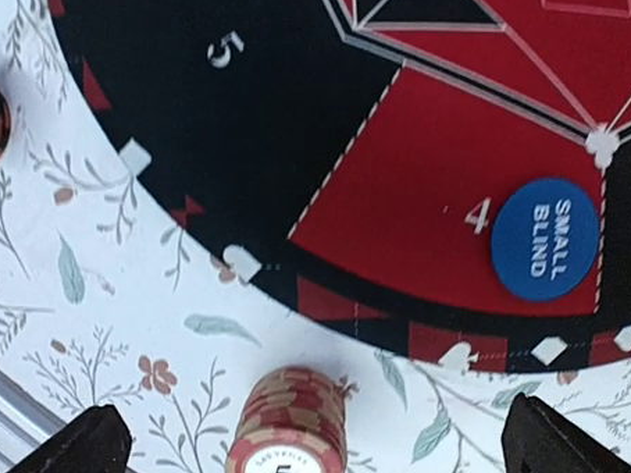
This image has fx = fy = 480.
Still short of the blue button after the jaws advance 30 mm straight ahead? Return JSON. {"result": true}
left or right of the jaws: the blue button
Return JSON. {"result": "right"}
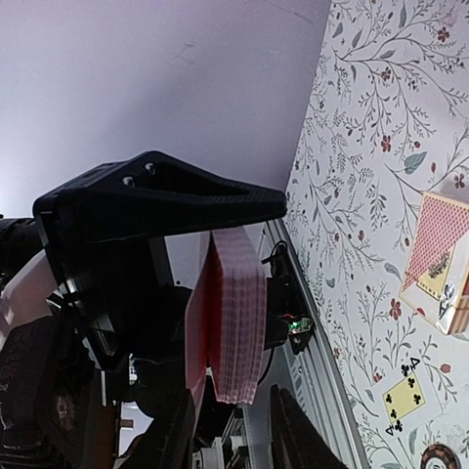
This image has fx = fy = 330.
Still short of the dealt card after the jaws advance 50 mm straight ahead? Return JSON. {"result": true}
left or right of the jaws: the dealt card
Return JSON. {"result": "right"}
